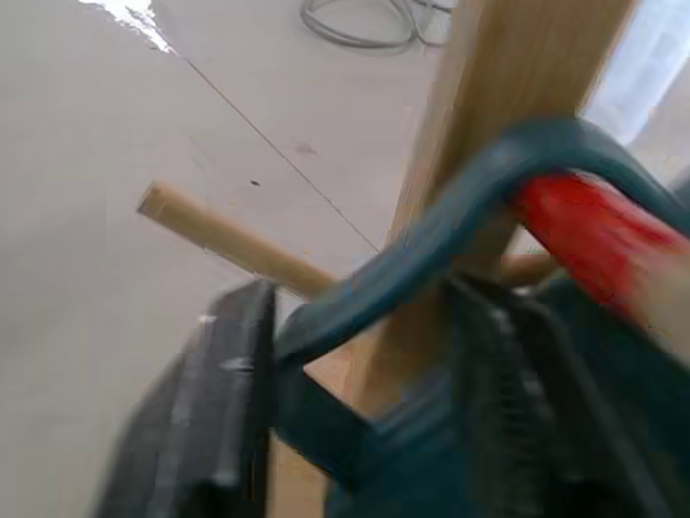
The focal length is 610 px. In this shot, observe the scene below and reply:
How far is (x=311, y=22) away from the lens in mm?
461

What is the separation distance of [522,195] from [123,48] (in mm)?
385

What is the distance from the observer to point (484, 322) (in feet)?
0.281

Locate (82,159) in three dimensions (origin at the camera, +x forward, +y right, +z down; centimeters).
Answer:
(31.7, -14.2, -5.4)

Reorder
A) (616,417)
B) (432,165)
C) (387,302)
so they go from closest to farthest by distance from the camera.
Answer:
(616,417) < (387,302) < (432,165)

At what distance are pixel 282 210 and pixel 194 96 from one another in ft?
0.380

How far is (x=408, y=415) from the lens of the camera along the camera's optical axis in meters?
0.119

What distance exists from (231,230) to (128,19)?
366mm

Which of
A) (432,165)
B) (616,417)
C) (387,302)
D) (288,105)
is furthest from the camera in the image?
(288,105)

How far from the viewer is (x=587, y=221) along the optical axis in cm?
8.0

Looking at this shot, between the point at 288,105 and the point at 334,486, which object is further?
the point at 288,105

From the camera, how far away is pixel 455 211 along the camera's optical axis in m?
0.087

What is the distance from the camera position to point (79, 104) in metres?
0.350

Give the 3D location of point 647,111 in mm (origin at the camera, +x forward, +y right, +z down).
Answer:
(410, 199, -97)

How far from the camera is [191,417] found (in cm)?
6.6

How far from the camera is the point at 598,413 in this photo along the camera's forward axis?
69 mm

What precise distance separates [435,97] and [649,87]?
34.3 centimetres

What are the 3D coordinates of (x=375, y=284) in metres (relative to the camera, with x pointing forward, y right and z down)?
(0.092, 0.004, 0.004)

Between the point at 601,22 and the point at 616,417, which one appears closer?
the point at 616,417

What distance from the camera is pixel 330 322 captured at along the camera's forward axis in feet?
0.310

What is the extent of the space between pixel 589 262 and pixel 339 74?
0.363 meters

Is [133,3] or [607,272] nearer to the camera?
[607,272]

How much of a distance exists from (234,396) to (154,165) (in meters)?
0.280
